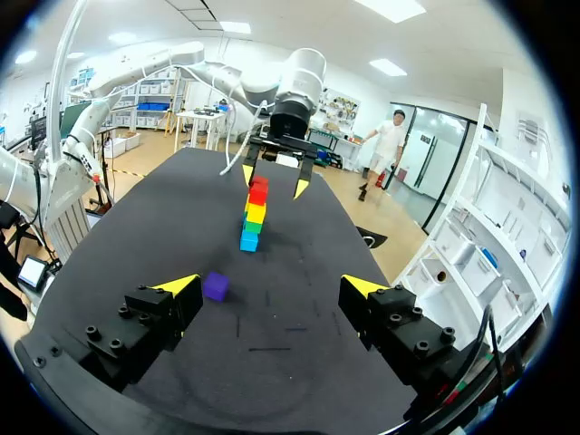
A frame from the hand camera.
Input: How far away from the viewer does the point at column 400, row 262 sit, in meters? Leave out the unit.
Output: 1.856
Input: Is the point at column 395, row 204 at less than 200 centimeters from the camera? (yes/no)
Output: No.
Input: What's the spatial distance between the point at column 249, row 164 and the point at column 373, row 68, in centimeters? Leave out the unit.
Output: 490.4
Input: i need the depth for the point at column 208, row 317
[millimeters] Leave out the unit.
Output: 227
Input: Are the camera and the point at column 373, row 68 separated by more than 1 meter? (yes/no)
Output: Yes.
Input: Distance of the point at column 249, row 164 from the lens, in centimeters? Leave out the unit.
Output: 34.6
